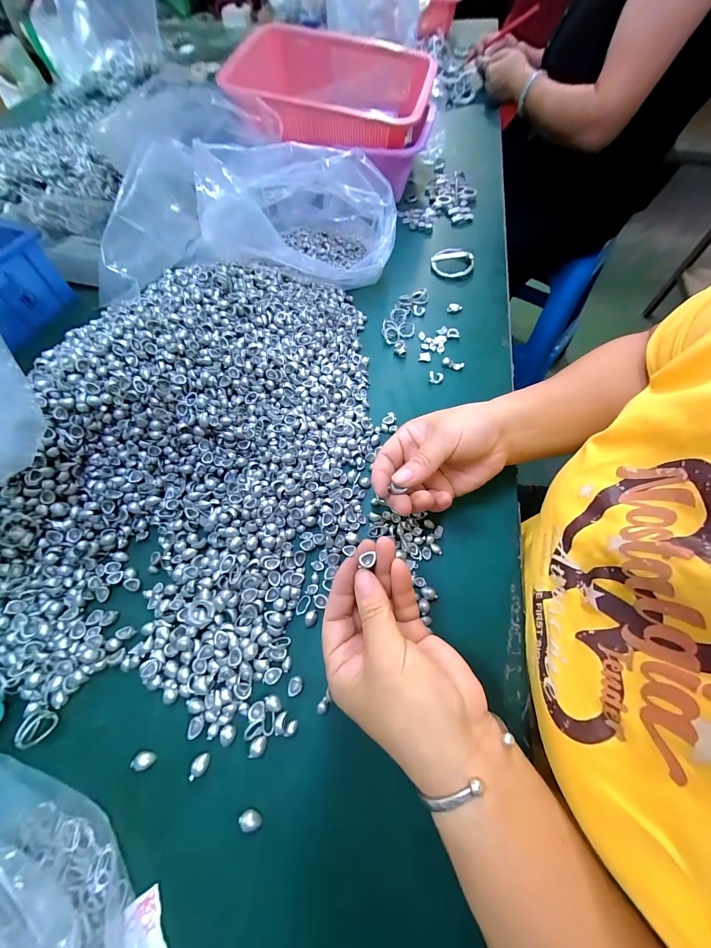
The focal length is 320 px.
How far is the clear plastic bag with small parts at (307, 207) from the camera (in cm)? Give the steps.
Edge pixels: (197, 202), (396, 225)
Real size ≈ 25.7 cm
Size in pixels = √((396 − 197)² + (225 − 202)²) = 200 px
Distance = focal length × real size / size in pixels = 320 × 25.7 / 200 = 41.1 cm
